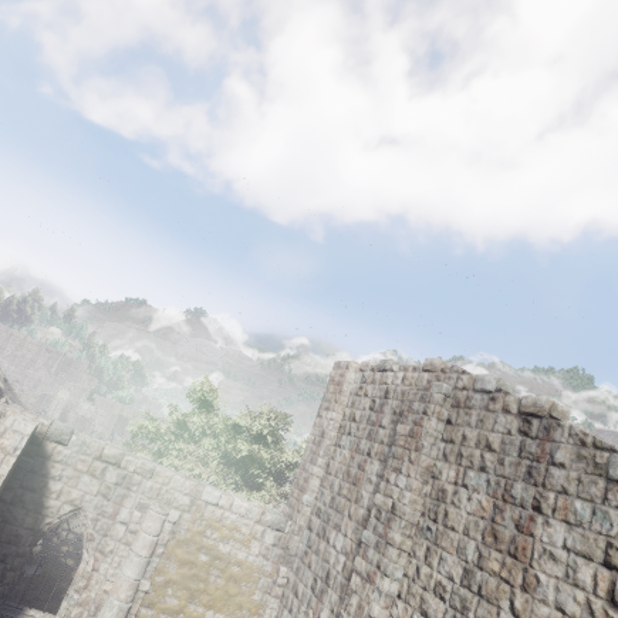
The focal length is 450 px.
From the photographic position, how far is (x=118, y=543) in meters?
13.2

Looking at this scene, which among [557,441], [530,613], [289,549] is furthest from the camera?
[289,549]

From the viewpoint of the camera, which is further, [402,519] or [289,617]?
[289,617]

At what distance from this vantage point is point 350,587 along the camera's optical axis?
12.2 m

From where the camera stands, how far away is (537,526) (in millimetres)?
9392

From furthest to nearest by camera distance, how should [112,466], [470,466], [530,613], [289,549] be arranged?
[289,549] > [112,466] > [470,466] > [530,613]

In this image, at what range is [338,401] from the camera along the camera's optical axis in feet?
55.5

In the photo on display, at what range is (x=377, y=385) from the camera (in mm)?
15923

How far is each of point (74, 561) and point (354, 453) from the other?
1973 centimetres

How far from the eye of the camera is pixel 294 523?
15.8m

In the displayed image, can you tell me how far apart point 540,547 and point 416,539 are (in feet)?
10.4

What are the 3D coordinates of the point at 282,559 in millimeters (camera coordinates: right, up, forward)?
(-1013, -8437, 15463)

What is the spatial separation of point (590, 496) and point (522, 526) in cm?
146

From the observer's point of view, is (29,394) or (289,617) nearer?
(289,617)

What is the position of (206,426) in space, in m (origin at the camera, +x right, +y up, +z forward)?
(-5.62, -6.38, 24.05)

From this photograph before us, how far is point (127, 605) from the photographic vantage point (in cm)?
1271

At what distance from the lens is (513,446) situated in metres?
10.6

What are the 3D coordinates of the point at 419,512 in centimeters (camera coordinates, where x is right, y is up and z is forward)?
(267, -509, 1188)

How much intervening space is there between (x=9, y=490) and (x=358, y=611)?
980cm

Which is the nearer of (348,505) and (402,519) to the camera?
(402,519)

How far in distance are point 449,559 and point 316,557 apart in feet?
17.7

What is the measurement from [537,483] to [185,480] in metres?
9.87

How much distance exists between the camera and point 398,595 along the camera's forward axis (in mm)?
11246
